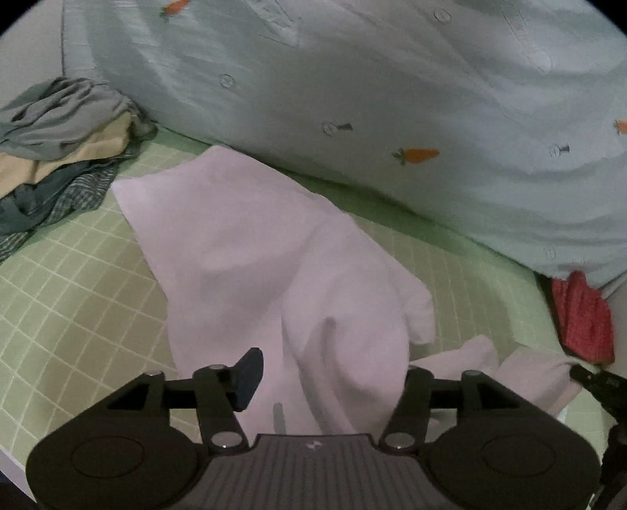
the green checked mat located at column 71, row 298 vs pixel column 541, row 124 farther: pixel column 541, row 124
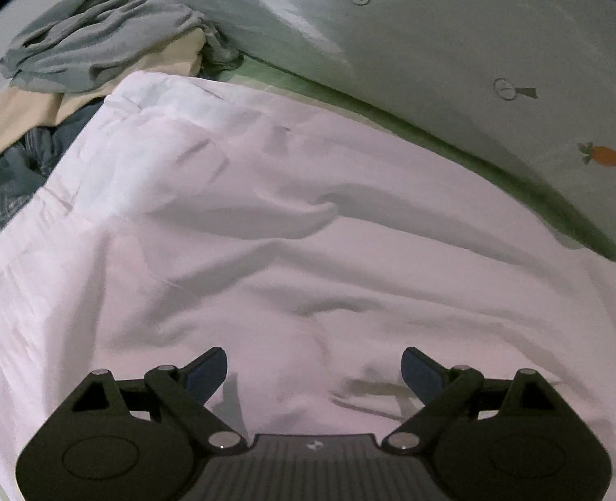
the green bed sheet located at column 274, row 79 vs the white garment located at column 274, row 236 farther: the green bed sheet
